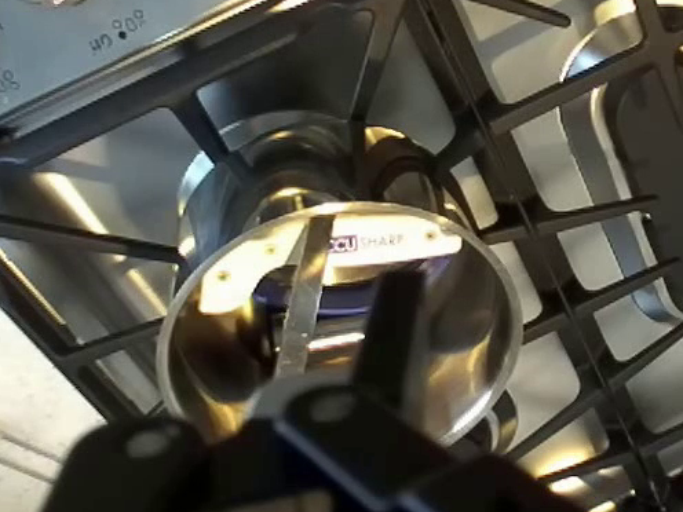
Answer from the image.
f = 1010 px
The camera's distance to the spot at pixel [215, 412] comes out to 51.7 centimeters.
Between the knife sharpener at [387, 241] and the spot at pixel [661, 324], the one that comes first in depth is the knife sharpener at [387, 241].
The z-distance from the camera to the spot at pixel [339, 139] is 51.5 centimeters.
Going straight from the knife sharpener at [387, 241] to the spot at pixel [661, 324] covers 24.5 centimeters.
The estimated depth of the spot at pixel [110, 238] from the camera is 56.3 centimeters.
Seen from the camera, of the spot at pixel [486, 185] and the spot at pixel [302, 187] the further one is the spot at pixel [486, 185].
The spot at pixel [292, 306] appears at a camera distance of 53.1 centimeters.
